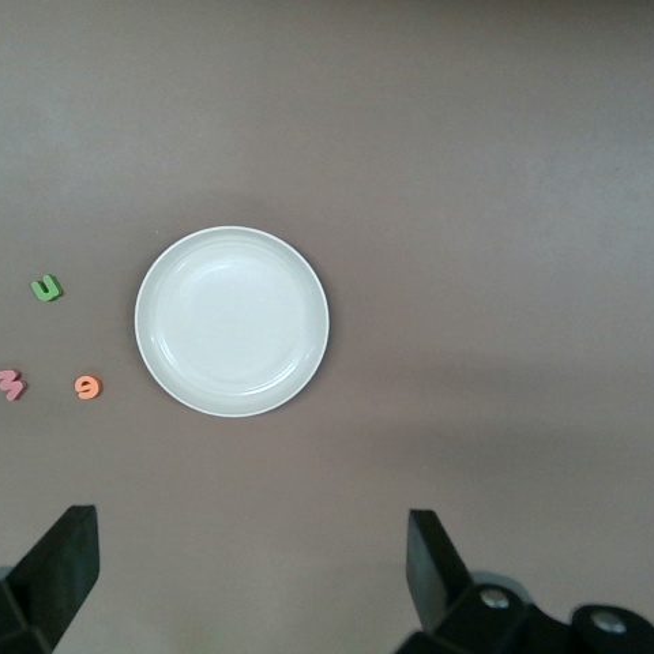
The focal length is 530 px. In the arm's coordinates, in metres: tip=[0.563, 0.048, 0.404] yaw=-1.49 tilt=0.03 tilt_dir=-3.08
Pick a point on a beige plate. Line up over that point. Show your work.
Beige plate: at (232, 320)
Going straight down, the gripper lands at: (278, 329)
Offset right in the picture ≈ -0.048 m
Offset up in the picture ≈ 0.009 m
Picture right, in the arm's axes = (cos(yaw), sin(yaw)) = (cos(-1.49), sin(-1.49)) = (0.081, -0.997)
Picture up, in the arm's axes = (-sin(yaw), cos(yaw)) = (0.997, 0.081)
Move = offset right × picture right + offset up × picture up = -0.048 × (0.081, -0.997) + 0.009 × (0.997, 0.081) = (0.005, 0.049) m
Goal = tip + move = (0.563, 0.048) + (0.005, 0.049) = (0.568, 0.097) m
Length of the move = √(0.005² + 0.049²) = 0.049 m
Already lined up (within 0.02 m)? 0.049 ≥ 0.02, so no
